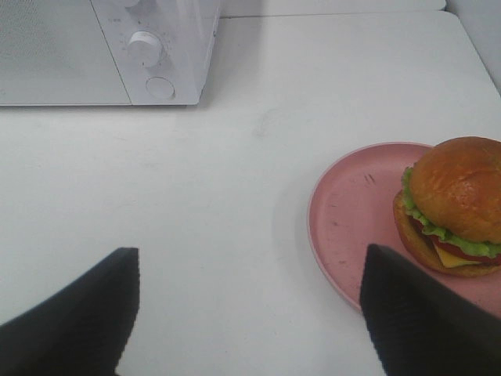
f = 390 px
<question>Relative to the gripper, is the burger seen at (454, 204) on the right? Return a boolean.</question>
<answer>True</answer>
<question>Quick one: in the image, is the pink plate seen at (352, 218) right of the burger seen at (454, 204) or left of it?</question>
<answer>left</answer>
